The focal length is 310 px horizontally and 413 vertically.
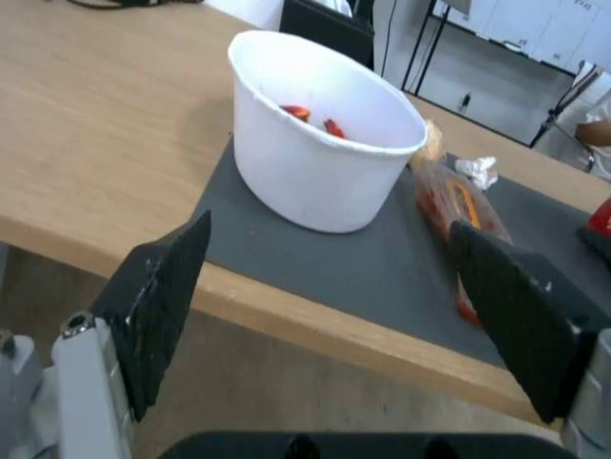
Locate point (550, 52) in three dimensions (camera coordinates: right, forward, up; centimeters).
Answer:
(218.4, 272.1, 118.0)

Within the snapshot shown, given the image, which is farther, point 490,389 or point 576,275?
point 576,275

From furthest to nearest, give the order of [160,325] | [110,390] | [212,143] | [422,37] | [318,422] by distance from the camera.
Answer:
[422,37] > [318,422] > [212,143] > [160,325] > [110,390]

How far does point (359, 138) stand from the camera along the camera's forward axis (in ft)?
1.392

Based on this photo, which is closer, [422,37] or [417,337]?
[417,337]

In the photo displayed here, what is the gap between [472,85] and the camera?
9.871 feet

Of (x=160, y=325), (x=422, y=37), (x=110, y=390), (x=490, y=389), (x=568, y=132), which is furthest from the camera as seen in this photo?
(x=422, y=37)

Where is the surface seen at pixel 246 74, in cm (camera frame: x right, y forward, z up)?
(-6.6, 35.9, 13.5)

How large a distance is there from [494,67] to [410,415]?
2.826 meters

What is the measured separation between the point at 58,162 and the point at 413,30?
3.091 meters

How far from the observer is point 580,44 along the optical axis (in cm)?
269.6

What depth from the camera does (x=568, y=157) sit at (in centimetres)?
191.7

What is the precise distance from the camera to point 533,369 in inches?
3.26

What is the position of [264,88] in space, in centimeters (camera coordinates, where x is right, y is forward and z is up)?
(-5.0, 39.7, 13.6)

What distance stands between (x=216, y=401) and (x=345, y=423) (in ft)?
1.408

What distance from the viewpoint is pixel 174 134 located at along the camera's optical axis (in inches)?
14.25

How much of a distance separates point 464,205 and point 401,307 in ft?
0.546

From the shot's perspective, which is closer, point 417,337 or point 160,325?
point 160,325

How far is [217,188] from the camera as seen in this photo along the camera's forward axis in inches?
12.65

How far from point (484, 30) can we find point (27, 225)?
10.700 ft

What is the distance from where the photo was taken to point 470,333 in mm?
295

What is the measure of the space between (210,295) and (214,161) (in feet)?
0.478

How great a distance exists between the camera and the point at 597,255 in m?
0.502
